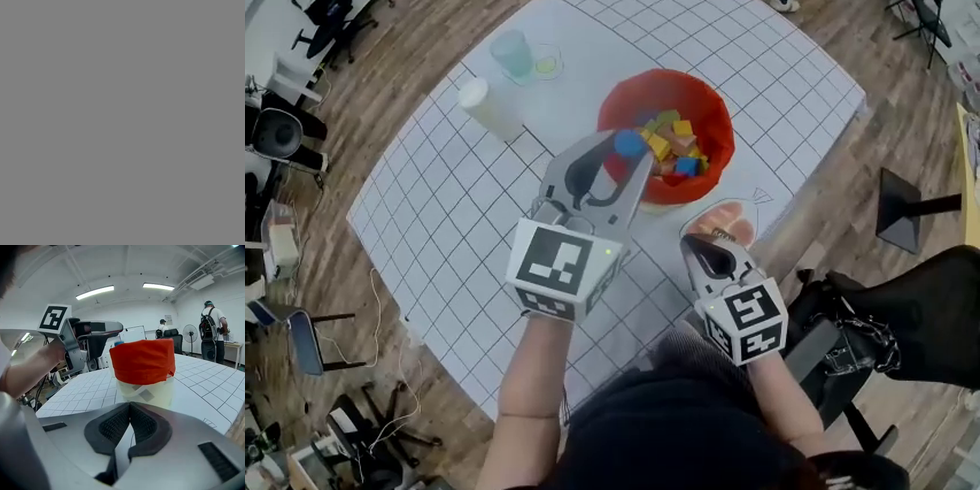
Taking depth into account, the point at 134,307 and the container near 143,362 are 405 cm apart.
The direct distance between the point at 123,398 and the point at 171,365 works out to 16 cm.
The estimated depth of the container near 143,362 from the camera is 12 cm.
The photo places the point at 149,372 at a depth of 13 cm.
